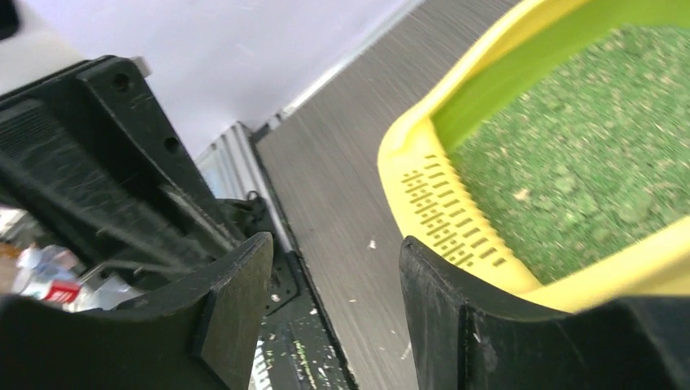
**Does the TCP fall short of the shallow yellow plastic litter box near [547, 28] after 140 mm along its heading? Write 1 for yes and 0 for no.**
1

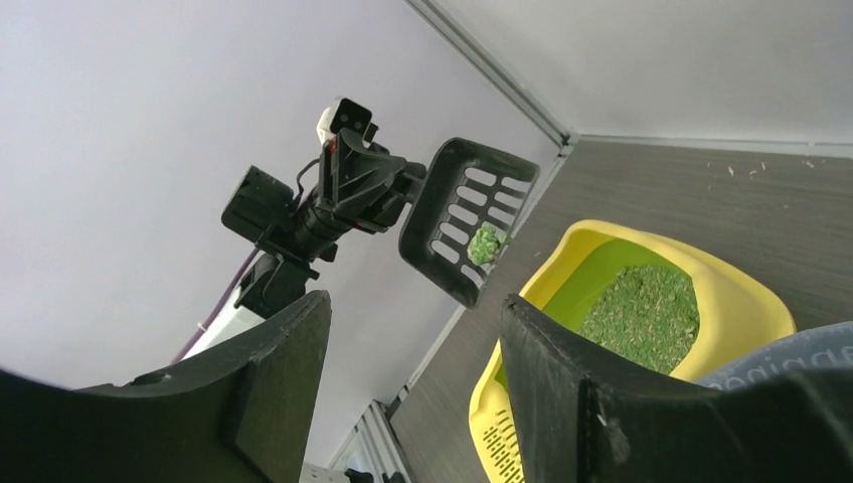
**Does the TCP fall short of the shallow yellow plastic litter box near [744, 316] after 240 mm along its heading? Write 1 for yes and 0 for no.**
0

